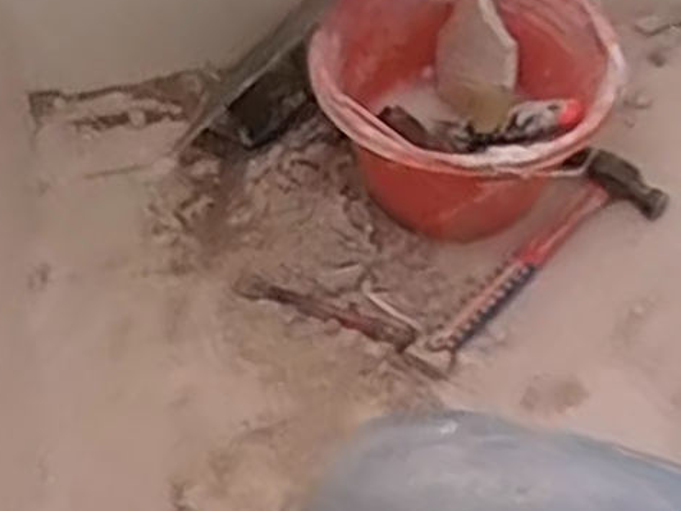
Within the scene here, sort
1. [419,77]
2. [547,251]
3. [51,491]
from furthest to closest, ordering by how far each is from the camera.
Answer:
[419,77] > [547,251] > [51,491]

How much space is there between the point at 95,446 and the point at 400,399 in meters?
0.246

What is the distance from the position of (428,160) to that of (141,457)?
324mm

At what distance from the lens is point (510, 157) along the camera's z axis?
831 mm

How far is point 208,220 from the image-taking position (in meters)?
1.025

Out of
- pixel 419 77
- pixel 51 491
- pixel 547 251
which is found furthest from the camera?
pixel 419 77

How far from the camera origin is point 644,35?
1145 mm

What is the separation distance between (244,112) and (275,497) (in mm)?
386

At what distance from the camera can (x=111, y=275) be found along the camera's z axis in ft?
3.201

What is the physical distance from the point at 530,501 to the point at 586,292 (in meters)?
0.496

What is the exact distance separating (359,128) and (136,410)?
29.1cm

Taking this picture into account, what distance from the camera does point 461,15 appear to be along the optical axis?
1.011m

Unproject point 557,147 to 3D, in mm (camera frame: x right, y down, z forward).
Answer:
(170, -85, 871)

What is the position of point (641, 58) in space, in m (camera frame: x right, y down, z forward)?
(0.306, -0.200, 1.126)

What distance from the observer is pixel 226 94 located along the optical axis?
1.085 metres

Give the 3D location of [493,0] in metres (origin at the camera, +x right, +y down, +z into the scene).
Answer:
(0.137, -0.229, 0.997)

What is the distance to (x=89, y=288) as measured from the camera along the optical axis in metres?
0.964

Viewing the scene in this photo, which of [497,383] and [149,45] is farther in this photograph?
[149,45]

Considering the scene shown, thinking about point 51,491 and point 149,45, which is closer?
point 51,491

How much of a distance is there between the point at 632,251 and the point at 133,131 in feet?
1.594

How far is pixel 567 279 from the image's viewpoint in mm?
970

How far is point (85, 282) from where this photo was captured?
0.966m
